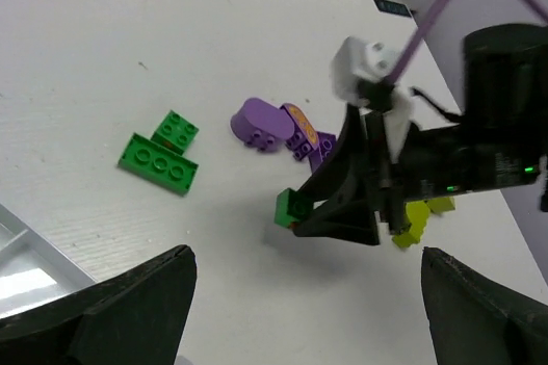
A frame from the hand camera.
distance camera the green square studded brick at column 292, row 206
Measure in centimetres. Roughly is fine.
About 38 cm

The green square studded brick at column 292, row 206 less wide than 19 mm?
No

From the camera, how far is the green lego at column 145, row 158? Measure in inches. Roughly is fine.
About 14 in

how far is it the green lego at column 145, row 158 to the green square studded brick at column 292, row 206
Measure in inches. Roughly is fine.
About 5 in

